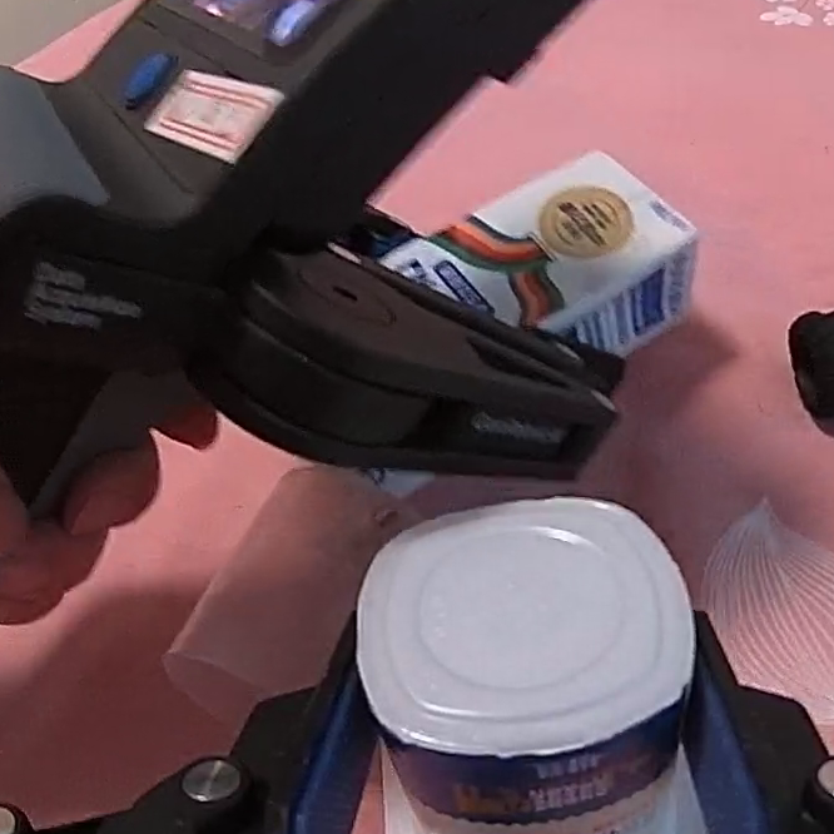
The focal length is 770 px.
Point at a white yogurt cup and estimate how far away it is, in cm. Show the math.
Pixel: (524, 654)
Endpoints: (368, 699), (684, 699)
Apparent size = 684 − 368 = 316 px
Real size ≈ 4.1 cm
Depth = focal length × real size ÷ apparent size = 770 × 4.1 ÷ 316 = 10.0 cm
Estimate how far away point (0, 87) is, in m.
0.084
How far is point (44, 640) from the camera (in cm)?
19.1
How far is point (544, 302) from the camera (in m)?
0.194
